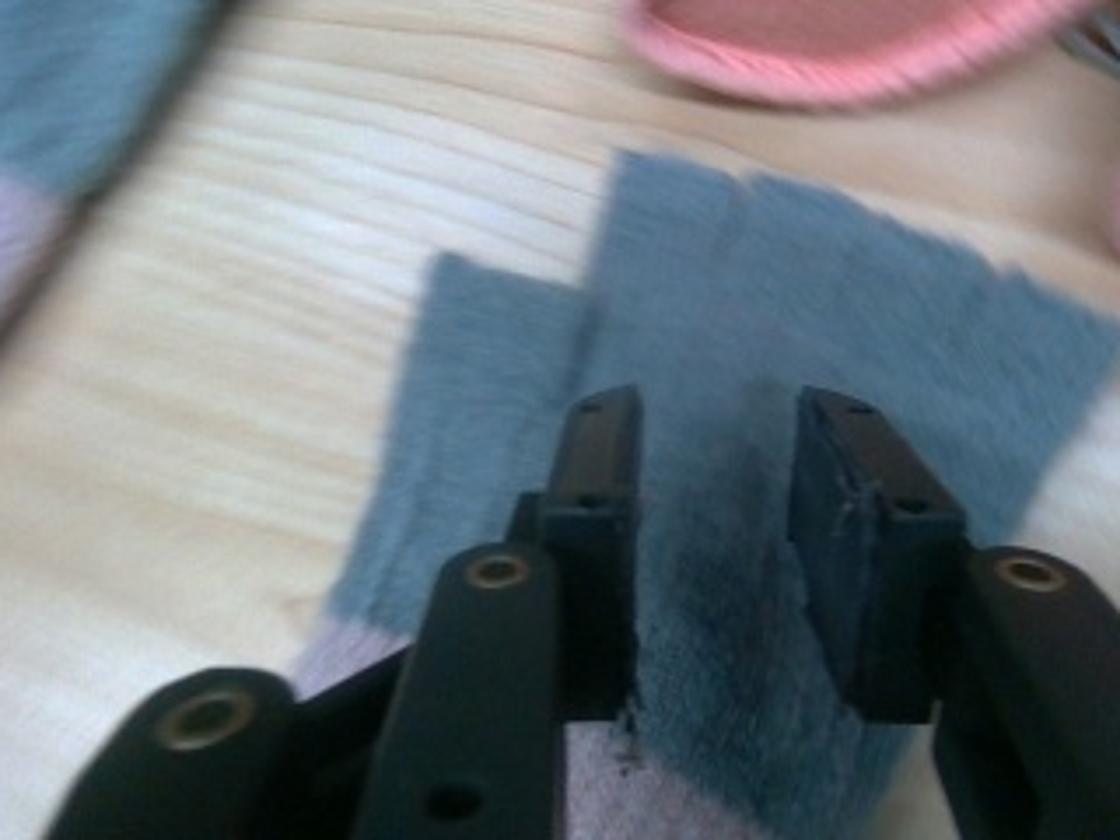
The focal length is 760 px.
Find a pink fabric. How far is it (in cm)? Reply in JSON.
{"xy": [775, 50], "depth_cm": 14.3}
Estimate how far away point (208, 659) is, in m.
0.131
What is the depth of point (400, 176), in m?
0.160
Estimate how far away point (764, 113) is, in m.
0.156
